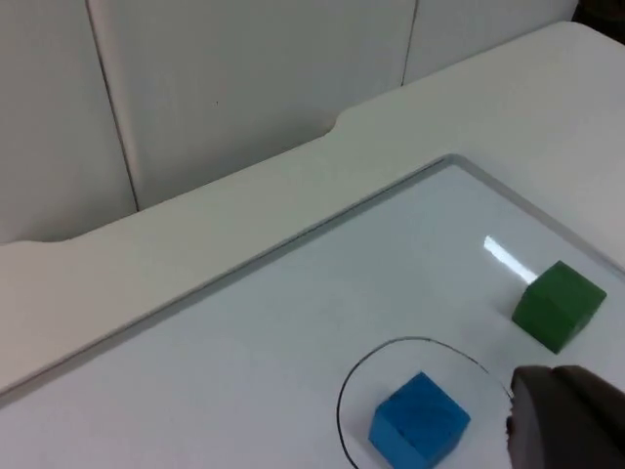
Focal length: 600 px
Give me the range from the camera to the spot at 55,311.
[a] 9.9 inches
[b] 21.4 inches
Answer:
[b] 21.4 inches
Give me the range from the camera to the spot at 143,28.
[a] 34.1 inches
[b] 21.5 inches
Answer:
[b] 21.5 inches
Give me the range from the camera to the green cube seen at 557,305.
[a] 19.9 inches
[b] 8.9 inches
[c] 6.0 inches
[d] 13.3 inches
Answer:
[a] 19.9 inches
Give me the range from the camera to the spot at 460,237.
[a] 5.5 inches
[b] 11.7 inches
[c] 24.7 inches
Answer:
[c] 24.7 inches
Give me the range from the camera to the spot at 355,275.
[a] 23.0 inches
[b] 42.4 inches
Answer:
[a] 23.0 inches
